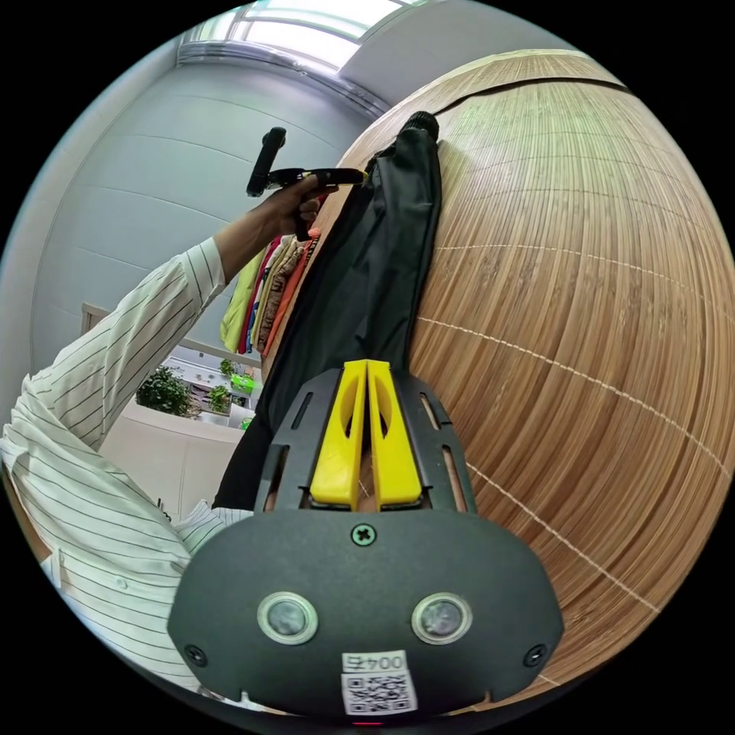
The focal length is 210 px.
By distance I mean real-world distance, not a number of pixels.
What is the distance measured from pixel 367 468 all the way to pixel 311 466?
0.381 feet

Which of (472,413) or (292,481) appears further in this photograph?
(472,413)

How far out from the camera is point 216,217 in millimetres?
1090

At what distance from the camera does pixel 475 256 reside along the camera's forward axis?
0.436 feet

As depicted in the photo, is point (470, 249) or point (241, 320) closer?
point (470, 249)

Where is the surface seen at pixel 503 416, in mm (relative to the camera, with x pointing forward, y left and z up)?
(97, -70, -22)

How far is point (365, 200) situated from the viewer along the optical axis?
0.292 metres

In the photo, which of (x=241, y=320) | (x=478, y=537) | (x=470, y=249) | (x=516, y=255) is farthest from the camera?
(x=241, y=320)

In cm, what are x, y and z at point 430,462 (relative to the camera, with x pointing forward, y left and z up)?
(6.7, -2.1, -3.0)

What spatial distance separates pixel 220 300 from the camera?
137.2 centimetres

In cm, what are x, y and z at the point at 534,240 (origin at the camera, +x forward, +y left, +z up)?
(9.8, -10.7, 8.6)

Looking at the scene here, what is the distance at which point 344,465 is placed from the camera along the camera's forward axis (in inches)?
2.64

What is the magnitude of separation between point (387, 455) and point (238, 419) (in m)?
3.168

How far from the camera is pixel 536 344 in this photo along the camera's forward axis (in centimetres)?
9.1

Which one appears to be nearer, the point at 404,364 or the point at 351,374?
the point at 351,374

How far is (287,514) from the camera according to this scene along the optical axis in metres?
0.048

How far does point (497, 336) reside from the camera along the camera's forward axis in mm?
111

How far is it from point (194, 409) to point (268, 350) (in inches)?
114.28

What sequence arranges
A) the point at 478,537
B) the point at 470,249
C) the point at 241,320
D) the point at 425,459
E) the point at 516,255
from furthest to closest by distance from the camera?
the point at 241,320, the point at 470,249, the point at 516,255, the point at 425,459, the point at 478,537

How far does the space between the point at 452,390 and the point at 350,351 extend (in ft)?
0.377

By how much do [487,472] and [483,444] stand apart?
15 mm

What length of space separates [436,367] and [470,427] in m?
0.047

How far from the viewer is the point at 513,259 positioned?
0.109m
